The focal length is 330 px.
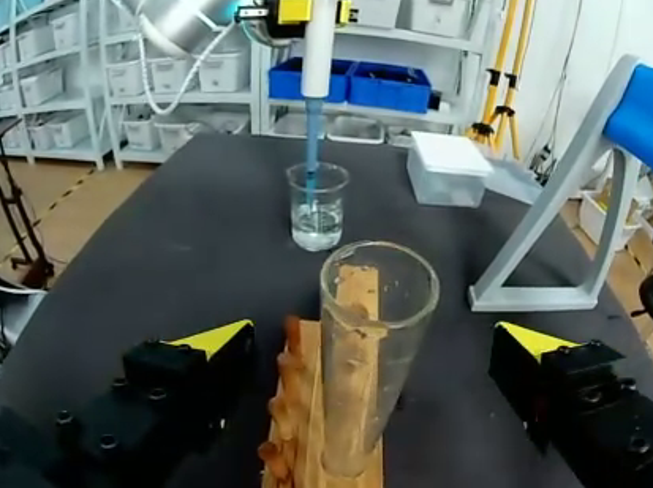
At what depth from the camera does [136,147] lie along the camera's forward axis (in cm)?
206.6

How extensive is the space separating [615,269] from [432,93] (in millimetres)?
1527

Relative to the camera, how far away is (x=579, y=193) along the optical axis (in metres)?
2.02

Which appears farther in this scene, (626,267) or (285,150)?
(626,267)

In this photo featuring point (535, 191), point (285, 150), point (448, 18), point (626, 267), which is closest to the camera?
point (535, 191)

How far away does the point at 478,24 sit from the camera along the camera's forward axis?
1.51 metres

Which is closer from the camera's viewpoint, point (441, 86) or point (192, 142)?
point (192, 142)

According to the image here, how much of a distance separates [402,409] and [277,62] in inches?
81.25

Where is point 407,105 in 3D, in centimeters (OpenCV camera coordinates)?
(39.7, -70.3, 154.8)

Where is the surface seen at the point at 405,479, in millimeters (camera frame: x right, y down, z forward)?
(47, 168, 187)

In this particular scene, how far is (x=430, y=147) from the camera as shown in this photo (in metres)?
0.47

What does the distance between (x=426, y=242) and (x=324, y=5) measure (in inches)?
11.39

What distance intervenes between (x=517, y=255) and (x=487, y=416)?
0.14 metres

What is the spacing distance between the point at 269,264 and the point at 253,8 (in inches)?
10.90

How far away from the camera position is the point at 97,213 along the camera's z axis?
1.69 metres

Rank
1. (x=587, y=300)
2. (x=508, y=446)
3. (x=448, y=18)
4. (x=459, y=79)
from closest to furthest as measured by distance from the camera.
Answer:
(x=508, y=446), (x=587, y=300), (x=448, y=18), (x=459, y=79)

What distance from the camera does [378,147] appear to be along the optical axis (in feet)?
2.02

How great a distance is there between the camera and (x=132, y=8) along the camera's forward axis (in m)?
0.38

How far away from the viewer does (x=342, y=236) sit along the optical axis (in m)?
0.40

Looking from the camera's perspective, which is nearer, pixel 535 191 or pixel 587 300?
pixel 587 300

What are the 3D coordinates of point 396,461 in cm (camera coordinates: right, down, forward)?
(4.2, 15.8, 19.8)

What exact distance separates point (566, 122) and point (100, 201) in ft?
11.14

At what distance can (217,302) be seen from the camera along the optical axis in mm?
315
